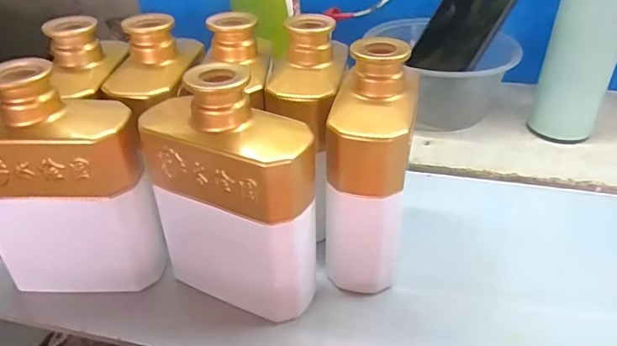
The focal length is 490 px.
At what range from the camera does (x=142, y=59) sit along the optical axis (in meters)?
0.36

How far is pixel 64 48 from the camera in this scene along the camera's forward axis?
1.157 feet

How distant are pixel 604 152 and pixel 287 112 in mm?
350

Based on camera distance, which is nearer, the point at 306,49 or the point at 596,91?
the point at 306,49

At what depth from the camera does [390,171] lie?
29.9 cm

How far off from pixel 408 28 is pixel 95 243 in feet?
1.34

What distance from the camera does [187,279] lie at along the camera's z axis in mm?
357

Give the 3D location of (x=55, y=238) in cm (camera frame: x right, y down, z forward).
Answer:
(-17.2, 4.4, 33.0)

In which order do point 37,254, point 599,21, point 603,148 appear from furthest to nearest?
point 603,148, point 599,21, point 37,254

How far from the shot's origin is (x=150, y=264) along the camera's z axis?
1.163 feet

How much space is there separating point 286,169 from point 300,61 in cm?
12.0

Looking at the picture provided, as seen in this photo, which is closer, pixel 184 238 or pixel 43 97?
pixel 43 97

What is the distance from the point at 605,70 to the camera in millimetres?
474

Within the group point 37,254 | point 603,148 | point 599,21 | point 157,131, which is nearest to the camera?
point 157,131

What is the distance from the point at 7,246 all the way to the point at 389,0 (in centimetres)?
45.5

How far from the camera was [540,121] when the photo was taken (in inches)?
20.35

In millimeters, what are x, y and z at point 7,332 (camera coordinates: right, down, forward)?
(-289, 154, 468)

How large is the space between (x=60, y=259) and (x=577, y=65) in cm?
49.0

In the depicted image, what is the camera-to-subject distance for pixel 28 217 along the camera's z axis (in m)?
0.32

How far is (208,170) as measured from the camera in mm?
283

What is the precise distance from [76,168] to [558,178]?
41.2 centimetres

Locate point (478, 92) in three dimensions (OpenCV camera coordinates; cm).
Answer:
(18.4, -8.7, 52.6)

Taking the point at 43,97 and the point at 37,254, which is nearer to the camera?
the point at 43,97
